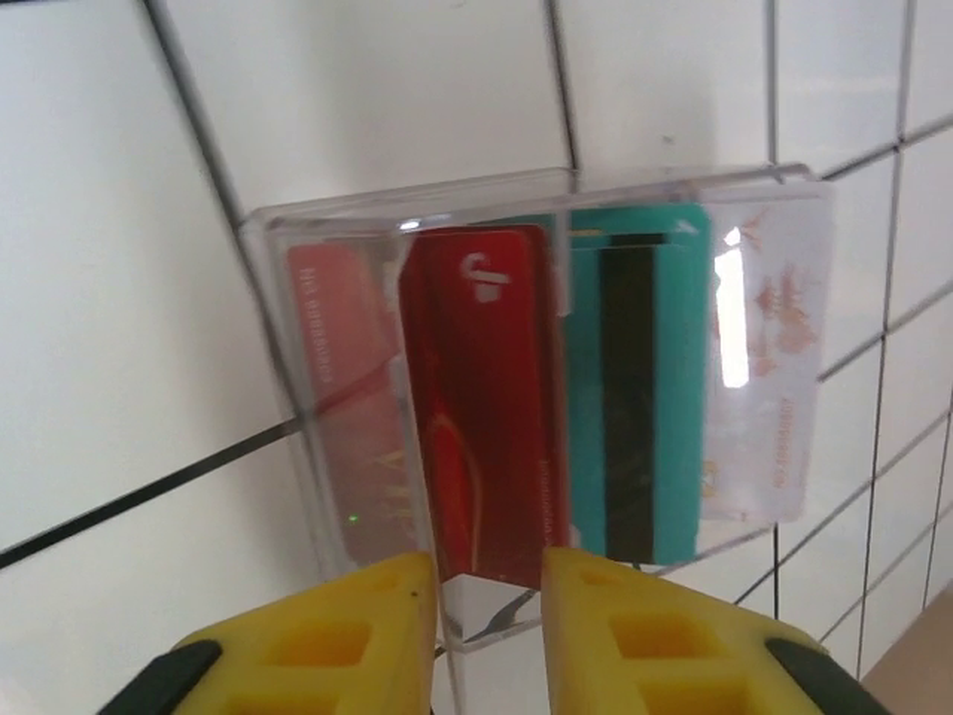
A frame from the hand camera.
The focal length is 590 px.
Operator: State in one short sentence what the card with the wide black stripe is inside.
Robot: The card with the black stripe is inside a clear plastic holder.
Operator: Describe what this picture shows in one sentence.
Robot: A gripper is in front of a clear plastic holder containing several cards, mounted on a white tiled wall.
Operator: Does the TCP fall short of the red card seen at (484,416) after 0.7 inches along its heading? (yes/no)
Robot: yes
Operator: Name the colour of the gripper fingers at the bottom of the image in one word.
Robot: Yellow
